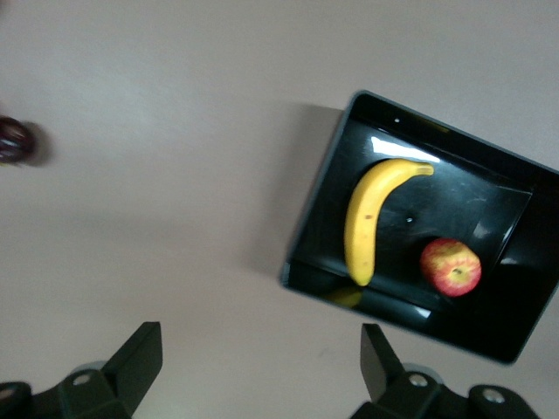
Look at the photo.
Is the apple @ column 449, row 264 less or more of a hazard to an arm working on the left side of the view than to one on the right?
less
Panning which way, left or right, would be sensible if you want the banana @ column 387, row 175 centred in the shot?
right
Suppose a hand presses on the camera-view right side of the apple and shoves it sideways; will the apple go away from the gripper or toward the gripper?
toward the gripper
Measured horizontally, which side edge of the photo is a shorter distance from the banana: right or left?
right
